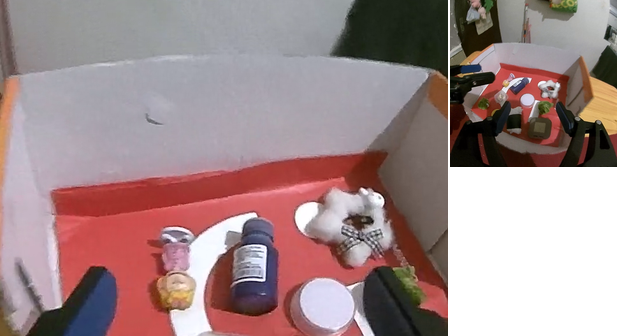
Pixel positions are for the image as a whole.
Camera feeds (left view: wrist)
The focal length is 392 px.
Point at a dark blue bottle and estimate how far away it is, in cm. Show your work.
Pixel: (252, 267)
Opposite edges: (231, 266), (277, 266)
Size in pixels = 277 - 231 = 46 px
Actual size: about 2.6 cm
Distance = focal length * actual size / size in pixels = 392 * 2.6 / 46 = 22.2 cm
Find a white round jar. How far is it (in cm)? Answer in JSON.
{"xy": [324, 308], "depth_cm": 21.7}
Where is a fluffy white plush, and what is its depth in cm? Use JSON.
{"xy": [349, 219], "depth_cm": 27.1}
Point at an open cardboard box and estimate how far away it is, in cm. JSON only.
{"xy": [218, 101], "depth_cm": 22.3}
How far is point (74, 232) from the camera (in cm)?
22.9
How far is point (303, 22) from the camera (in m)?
1.261
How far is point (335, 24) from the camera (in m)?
1.287
